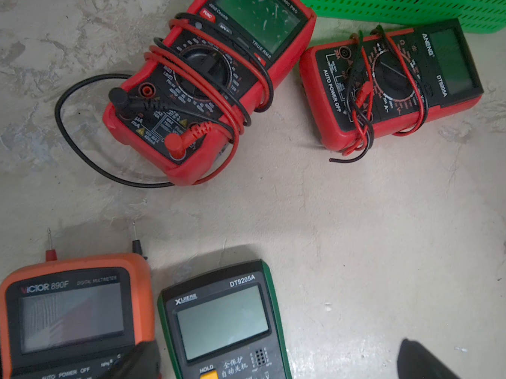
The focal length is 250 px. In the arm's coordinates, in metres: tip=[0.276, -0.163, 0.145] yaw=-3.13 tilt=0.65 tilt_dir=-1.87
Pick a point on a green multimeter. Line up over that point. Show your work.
Green multimeter: at (220, 310)
Spot straight below the gripper: (249, 301)
Error right in the image ≈ -0.022 m
Error up in the image ≈ -0.006 m
Image right, in the arm's axes = (cos(yaw), sin(yaw)) = (cos(-3.13), sin(-3.13)) = (-1.000, -0.012)
Image up, in the arm's axes = (-sin(yaw), cos(yaw)) = (0.012, -1.000)
Move = error right × image right + error up × image up = -0.022 × (-1.000, -0.012) + (-0.006) × (0.012, -1.000) = (0.022, 0.006) m
Goal = tip + move = (0.276, -0.163) + (0.022, 0.006) = (0.298, -0.157) m
Length of the move = √(0.022² + 0.006²) = 0.023 m
Lined up before the move (within 0.02 m)? 0.023 ≥ 0.02, so no
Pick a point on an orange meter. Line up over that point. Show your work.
Orange meter: at (74, 307)
Spot straight below the gripper: (249, 301)
Error right in the image ≈ -0.110 m
Error up in the image ≈ 0.003 m
Image right, in the arm's axes = (cos(yaw), sin(yaw)) = (cos(-3.13), sin(-3.13)) = (-1.000, -0.012)
Image up, in the arm's axes = (-sin(yaw), cos(yaw)) = (0.012, -1.000)
Move = error right × image right + error up × image up = -0.110 × (-1.000, -0.012) + 0.003 × (0.012, -1.000) = (0.110, -0.002) m
Goal = tip + move = (0.276, -0.163) + (0.110, -0.002) = (0.386, -0.165) m
Length of the move = √(0.110² + (-0.002)²) = 0.110 m
Lined up before the move (within 0.02 m)? 0.110 ≥ 0.02, so no
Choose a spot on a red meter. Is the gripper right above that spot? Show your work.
Red meter: at (209, 75)
Spot straight below the gripper: (249, 301)
Error right in the image ≈ -0.033 m
Error up in the image ≈ 0.143 m
Image right, in the arm's axes = (cos(yaw), sin(yaw)) = (cos(-3.13), sin(-3.13)) = (-1.000, -0.012)
Image up, in the arm's axes = (-sin(yaw), cos(yaw)) = (0.012, -1.000)
Move = error right × image right + error up × image up = -0.033 × (-1.000, -0.012) + 0.143 × (0.012, -1.000) = (0.035, -0.143) m
Goal = tip + move = (0.276, -0.163) + (0.035, -0.143) = (0.311, -0.306) m
Length of the move = √(0.035² + (-0.143)²) = 0.147 m
Lined up (within 0.02 m)? 0.147 ≥ 0.02, so no
